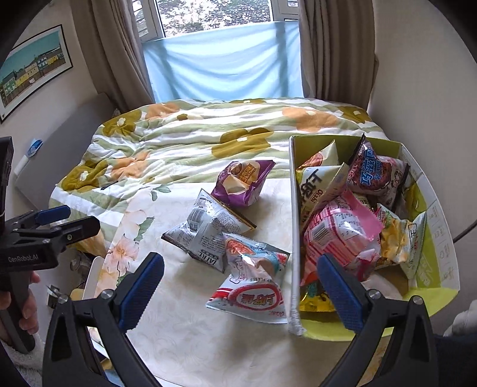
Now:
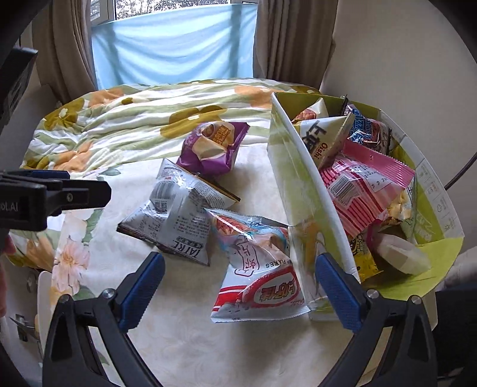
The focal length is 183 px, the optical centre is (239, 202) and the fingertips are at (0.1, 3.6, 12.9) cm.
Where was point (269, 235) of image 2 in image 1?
[260, 258]
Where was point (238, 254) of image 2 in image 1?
[236, 268]
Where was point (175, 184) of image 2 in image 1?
[204, 212]
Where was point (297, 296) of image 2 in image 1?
[276, 307]
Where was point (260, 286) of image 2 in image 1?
[241, 292]
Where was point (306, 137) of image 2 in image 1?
[305, 184]
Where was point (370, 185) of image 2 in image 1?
[341, 233]
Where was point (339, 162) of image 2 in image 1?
[328, 208]
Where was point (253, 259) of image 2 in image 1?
[244, 273]
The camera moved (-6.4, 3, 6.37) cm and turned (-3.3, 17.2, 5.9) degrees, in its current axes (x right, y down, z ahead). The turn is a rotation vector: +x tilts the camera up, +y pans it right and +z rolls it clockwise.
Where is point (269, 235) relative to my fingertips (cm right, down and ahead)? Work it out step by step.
In image 1: (260, 258)
Lens distortion: small
With the camera's turn undone = (260, 258) rotated by (3.3, -17.2, -5.9) degrees = (210, 247)
Disparity in x = 210 − 269 = -59 px
Pixels from centre = 210 − 239 = -29 px
Depth = (focal length × move right − pixels from centre × move ahead) ÷ disparity = (183 × (-6.4) − (-29) × 6.37) ÷ (-59) = (-1171.2 − (-184.73)) ÷ (-59) = -986.47 ÷ (-59) = 16.7 cm
Right of the camera = (x − centre x) × depth ÷ focal length = (269 − 239) × 16.7 ÷ 183 = 2.7 cm
Down from the camera = (y − centre y) × depth ÷ focal length = (235 − 202) × 16.7 ÷ 183 = 3.0 cm
Offset = (right, down, depth) − fingertips = (2.7, 3.0, 16.7) − (0.1, 3.6, 12.9) = (2.6, -0.6, 3.8) cm
Would closing now pinch that exact spot? no
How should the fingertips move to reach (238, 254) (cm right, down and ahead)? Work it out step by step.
In image 1: (236, 268)
Lens distortion: small
With the camera's turn undone = (236, 268) rotated by (3.3, -17.2, -5.9) degrees = (186, 262)
Disparity in x = 186 − 238 = -52 px
Pixels from centre = 186 − 239 = -53 px
Depth = (focal length × move right − pixels from centre × move ahead) ÷ disparity = (183 × (-6.4) − (-53) × 6.37) ÷ (-52) = (-1171.2 − (-337.61)) ÷ (-52) = -833.59 ÷ (-52) = 16.0 cm
Right of the camera = (x − centre x) × depth ÷ focal length = (238 − 239) × 16.0 ÷ 183 = -0.1 cm
Down from the camera = (y − centre y) × depth ÷ focal length = (254 − 202) × 16.0 ÷ 183 = 4.5 cm
Offset = (right, down, depth) − fingertips = (-0.1, 4.5, 16.0) − (0.1, 3.6, 12.9) = (-0.2, 0.9, 3.1) cm
Would closing now pinch that exact spot? no
